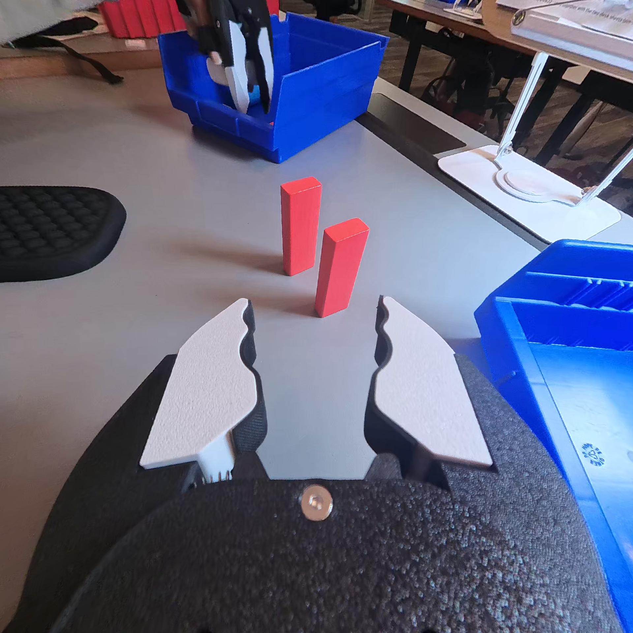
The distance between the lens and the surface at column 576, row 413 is 211 mm.
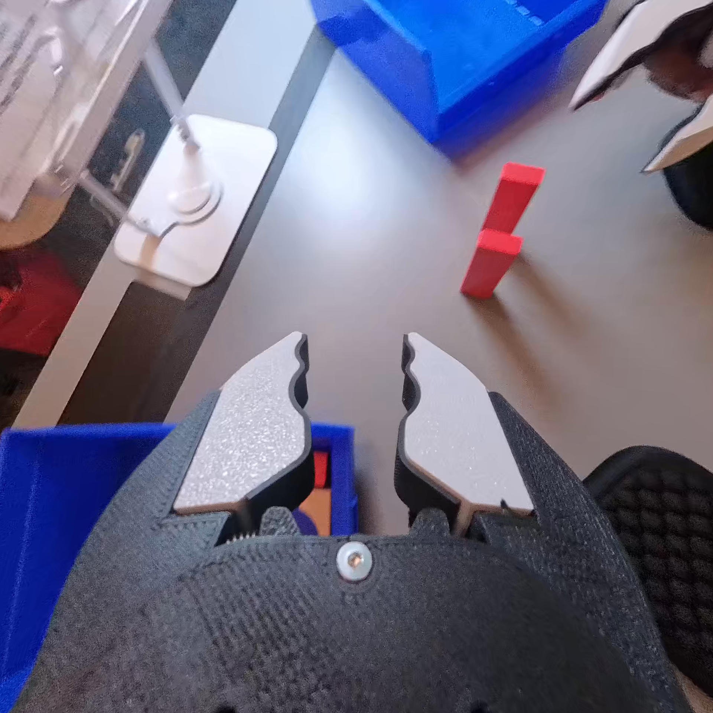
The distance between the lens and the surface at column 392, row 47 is 288 mm.
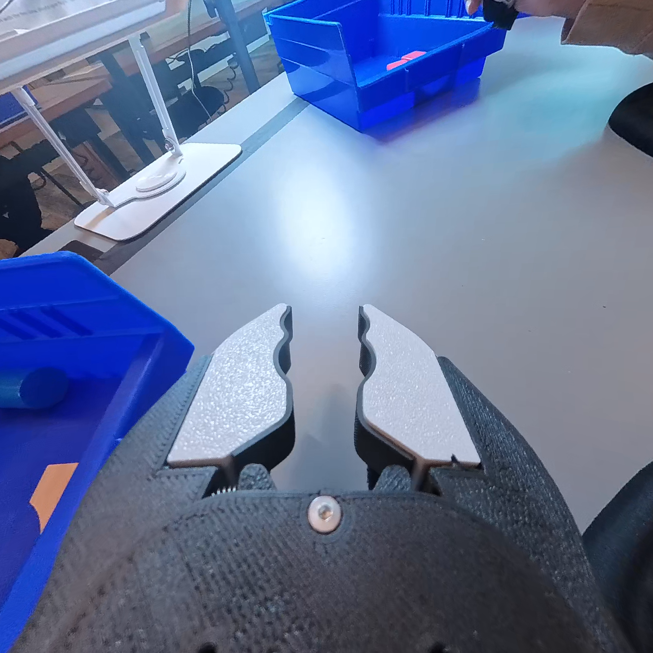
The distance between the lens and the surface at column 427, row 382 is 84 mm.
